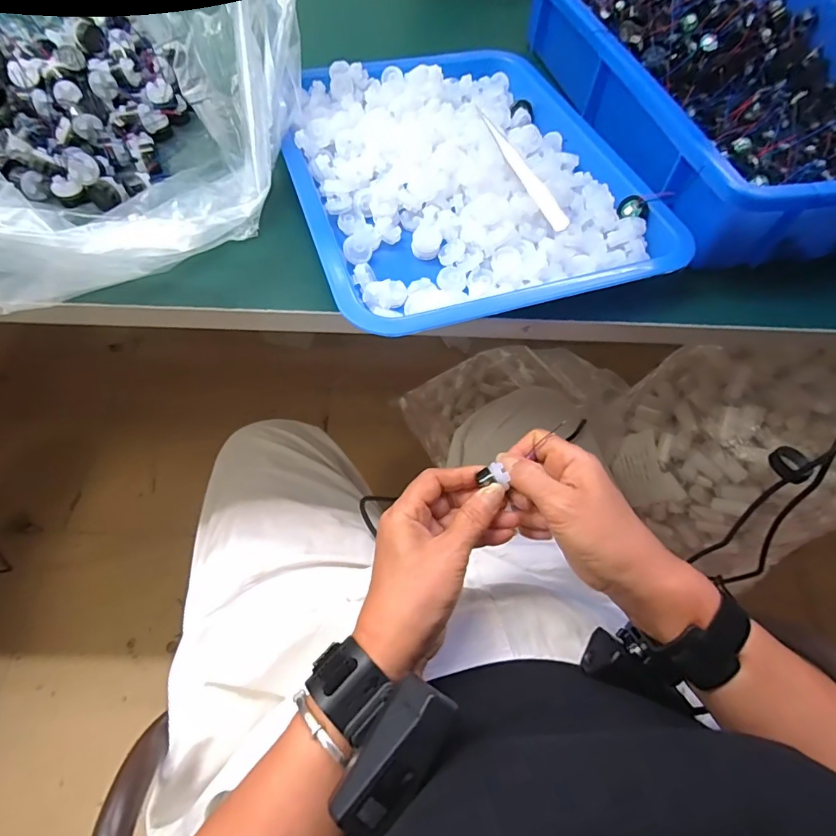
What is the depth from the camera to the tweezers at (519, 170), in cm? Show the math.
Edges: (478, 109), (563, 230)
Physical size parallel to the image plane ≈ 11.2 cm
Size in the image = √((563 - 478)² + (230 - 109)²) = 148 px
Focal length ≈ 480 px
Depth = focal length · physical size / size in the image = 480 · 11.2 / 148 = 36.3 cm
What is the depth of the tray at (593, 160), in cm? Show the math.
Edges: (336, 307), (685, 226)
Physical size parallel to the image plane ≈ 29.2 cm
Size in the image = √((685 - 336)² + (307 - 226)²) = 358 px
Depth = focal length · physical size / size in the image = 480 · 29.2 / 358 = 39.2 cm
